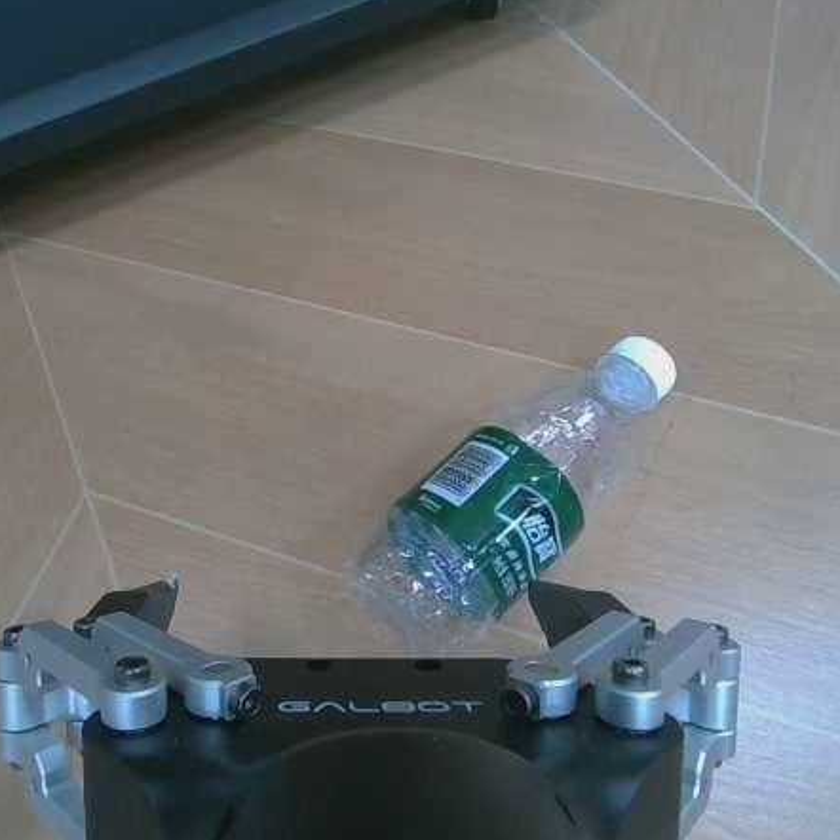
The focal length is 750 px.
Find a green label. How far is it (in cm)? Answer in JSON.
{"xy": [498, 498], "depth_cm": 28.2}
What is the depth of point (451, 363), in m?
0.383
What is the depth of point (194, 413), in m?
0.380
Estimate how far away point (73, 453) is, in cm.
37.4
